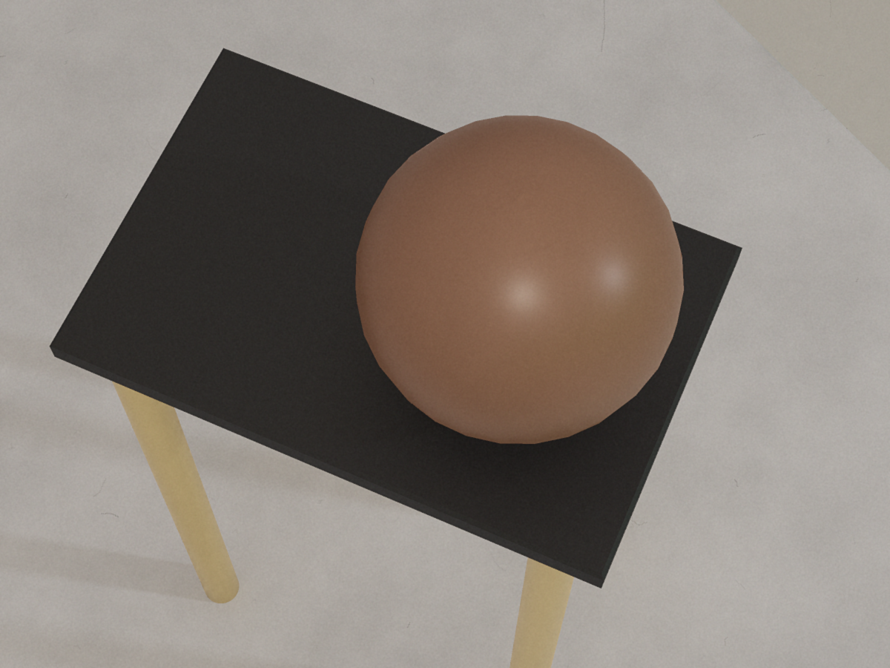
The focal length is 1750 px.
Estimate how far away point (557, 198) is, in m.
0.33
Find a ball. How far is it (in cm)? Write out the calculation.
Location: (519, 279)
Edges: (450, 427), (588, 130)
Span in the image = sqrt((588 - 450)**2 + (427 - 130)**2) = 327 px
Physical span ~ 6.5 cm
Distance = focal length * physical span / span in the image = 1750 * 6.5 / 327 = 34.8 cm
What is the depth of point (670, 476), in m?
0.59
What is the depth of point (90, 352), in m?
0.39
